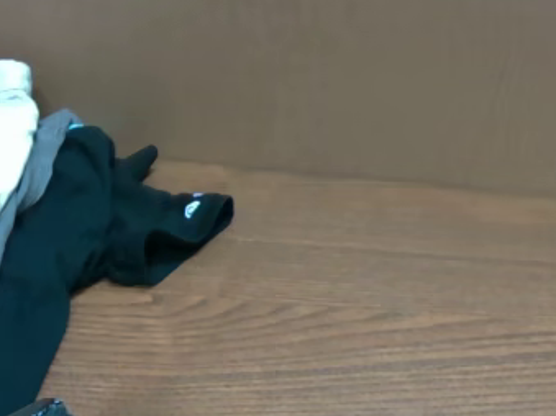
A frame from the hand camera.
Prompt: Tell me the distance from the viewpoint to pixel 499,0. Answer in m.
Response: ~0.522 meters

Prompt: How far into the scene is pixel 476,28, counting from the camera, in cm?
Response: ~53.7 centimeters

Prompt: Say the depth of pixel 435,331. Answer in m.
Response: ~0.383 meters

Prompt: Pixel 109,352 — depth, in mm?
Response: ~344 millimeters

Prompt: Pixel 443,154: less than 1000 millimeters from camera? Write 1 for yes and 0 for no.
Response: 1

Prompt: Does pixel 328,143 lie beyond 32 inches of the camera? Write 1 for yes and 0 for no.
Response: 0

